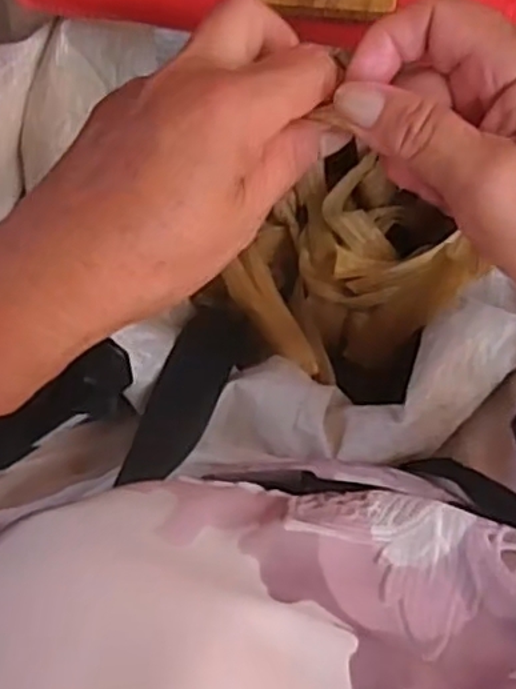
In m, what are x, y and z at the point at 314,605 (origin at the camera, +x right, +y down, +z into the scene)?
(0.017, 0.080, 0.257)

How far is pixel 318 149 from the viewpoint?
10.93 inches

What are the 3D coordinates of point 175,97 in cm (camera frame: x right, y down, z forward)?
(-2.6, -7.9, 24.2)

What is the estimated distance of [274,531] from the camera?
10.78 inches

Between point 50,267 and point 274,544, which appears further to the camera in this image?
point 274,544

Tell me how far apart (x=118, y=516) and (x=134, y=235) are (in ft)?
0.307

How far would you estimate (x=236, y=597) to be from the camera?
23.9 centimetres

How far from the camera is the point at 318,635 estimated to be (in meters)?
0.238

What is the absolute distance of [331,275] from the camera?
1.517 ft

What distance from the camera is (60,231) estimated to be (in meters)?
0.242

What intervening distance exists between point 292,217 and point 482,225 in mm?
276

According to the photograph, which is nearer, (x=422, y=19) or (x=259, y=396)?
(x=422, y=19)

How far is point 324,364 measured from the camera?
18.10 inches

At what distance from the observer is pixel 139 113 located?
24.6 centimetres

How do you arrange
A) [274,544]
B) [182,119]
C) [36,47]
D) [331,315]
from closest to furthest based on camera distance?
[182,119] < [274,544] < [36,47] < [331,315]

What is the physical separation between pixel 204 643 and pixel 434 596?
0.090m

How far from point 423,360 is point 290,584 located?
178 millimetres

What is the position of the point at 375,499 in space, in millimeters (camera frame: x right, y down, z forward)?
(43, 55, 294)

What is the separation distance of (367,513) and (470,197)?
11.9cm

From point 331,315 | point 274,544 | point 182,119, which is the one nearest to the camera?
point 182,119

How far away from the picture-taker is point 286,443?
1.303 feet

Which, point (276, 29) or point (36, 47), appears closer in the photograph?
point (276, 29)

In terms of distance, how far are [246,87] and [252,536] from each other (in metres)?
0.148
